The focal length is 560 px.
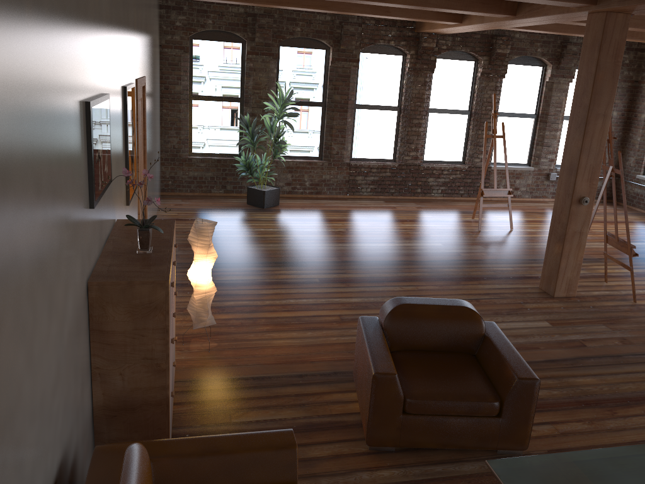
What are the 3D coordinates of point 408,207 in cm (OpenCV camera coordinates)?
(157, -16, 1017)

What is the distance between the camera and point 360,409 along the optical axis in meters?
3.82

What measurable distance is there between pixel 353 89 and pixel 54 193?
847 centimetres

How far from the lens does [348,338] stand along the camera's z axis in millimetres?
5039

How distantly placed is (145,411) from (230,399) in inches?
39.2

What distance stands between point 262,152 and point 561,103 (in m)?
6.04

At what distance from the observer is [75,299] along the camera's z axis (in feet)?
8.38

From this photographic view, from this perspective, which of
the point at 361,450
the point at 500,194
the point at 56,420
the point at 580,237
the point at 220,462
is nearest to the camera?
the point at 56,420

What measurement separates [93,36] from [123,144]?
1.43m

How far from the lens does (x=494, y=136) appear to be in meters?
9.02

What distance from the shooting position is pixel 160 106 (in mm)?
9469

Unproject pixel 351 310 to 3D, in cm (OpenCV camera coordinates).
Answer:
(29, 95, 564)

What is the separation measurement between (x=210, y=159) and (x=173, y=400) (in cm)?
647

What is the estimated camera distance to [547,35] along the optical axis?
34.9 feet

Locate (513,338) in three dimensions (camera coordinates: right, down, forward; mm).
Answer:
(1798, 1156, 5267)

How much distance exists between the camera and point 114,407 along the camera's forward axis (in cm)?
305

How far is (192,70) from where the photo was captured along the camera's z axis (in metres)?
9.59

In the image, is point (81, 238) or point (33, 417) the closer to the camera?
point (33, 417)

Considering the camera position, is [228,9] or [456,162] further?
[456,162]

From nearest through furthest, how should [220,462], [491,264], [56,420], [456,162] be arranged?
[56,420] < [220,462] < [491,264] < [456,162]

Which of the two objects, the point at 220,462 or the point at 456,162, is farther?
the point at 456,162

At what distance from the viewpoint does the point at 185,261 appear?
669cm

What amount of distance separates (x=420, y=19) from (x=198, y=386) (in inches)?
246
